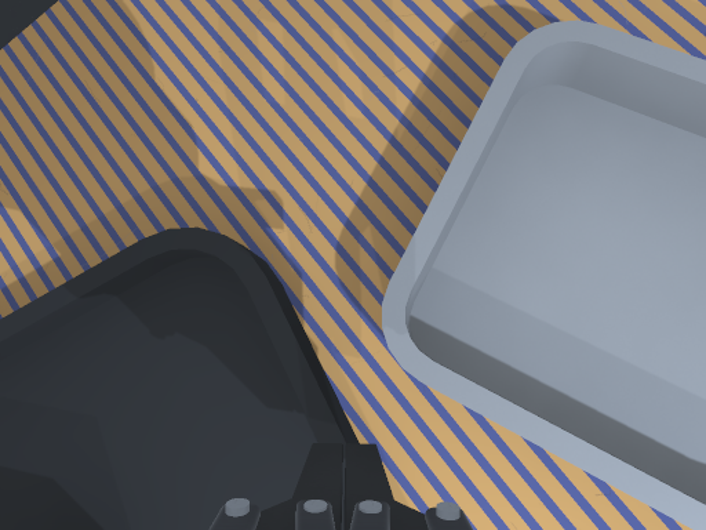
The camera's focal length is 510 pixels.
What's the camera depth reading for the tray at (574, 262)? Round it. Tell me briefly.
Approximately 18 cm.
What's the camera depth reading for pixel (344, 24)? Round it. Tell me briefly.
Approximately 21 cm.
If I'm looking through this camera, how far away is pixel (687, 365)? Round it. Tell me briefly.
Somewhere near 17 cm.
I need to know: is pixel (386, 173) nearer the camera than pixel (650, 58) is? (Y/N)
N.
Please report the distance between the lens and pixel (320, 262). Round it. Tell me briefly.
The depth is 20 cm.
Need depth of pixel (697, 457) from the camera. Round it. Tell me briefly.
16 cm or so.
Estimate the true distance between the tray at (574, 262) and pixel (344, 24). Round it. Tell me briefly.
The distance is about 13 cm.
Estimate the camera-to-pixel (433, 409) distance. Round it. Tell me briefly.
The camera is 18 cm from pixel (433, 409).
